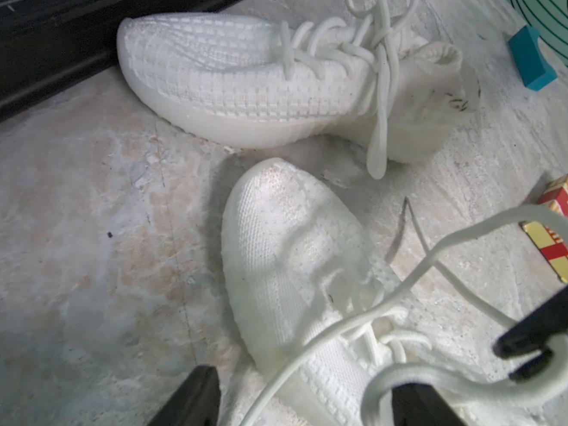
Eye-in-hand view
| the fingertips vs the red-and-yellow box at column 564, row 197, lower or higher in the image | lower |
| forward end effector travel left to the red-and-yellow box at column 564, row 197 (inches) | 8.0 |
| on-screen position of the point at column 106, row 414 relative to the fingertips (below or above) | below |
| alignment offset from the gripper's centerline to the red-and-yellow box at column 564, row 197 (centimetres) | right: 26.0, down: 2.8 |
